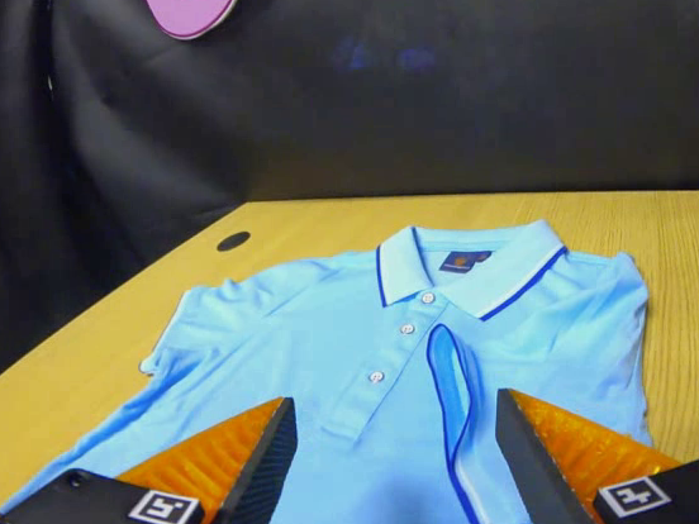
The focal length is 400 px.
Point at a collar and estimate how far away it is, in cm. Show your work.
Pixel: (526, 246)
Endpoints: (378, 276), (546, 268)
Size in the image = √((546 − 378)² + (276 − 268)²) = 168 px
Actual size ≈ 14.8 cm
Depth = focal length × actual size / size in the image = 400 × 14.8 / 168 = 35.2 cm
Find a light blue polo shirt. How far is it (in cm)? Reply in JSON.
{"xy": [284, 334], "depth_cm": 32.0}
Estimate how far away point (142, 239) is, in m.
0.798
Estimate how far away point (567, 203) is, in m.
0.415
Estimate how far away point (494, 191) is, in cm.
48.1
